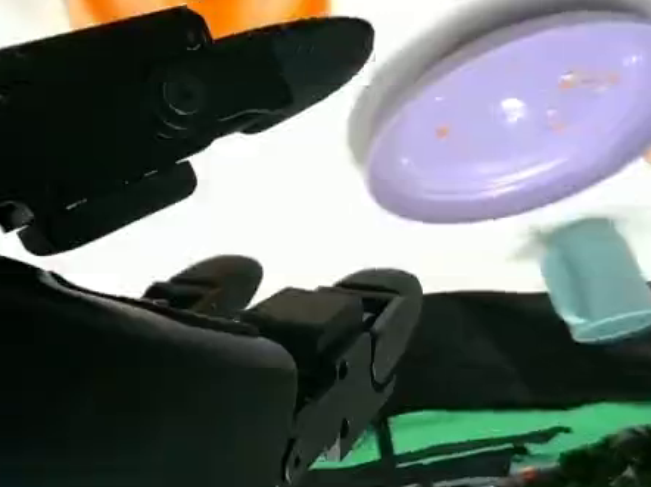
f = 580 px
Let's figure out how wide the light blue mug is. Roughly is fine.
3 inches
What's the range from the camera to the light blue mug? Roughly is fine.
20 inches
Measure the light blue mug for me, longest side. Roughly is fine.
5 inches
